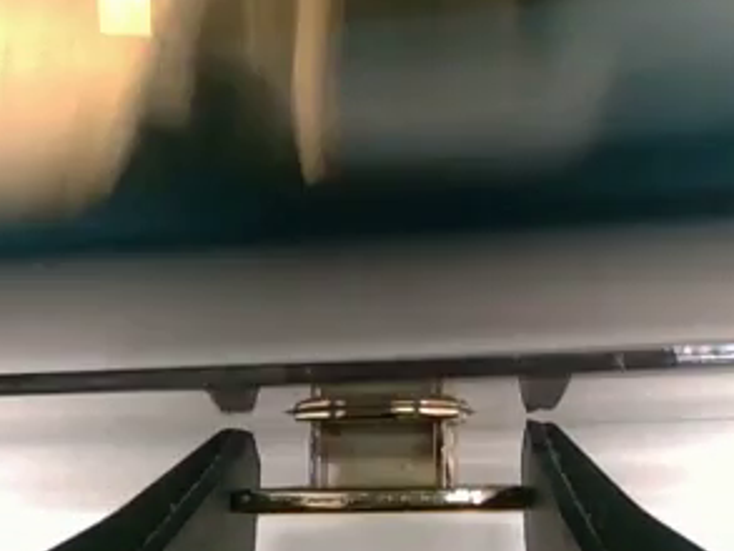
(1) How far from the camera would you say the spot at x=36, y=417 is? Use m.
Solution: ~0.182 meters
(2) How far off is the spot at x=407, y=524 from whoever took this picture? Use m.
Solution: ~0.164 meters
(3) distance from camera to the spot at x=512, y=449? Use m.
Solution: ~0.159 meters
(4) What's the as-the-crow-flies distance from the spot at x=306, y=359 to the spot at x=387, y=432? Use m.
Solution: ~0.045 meters
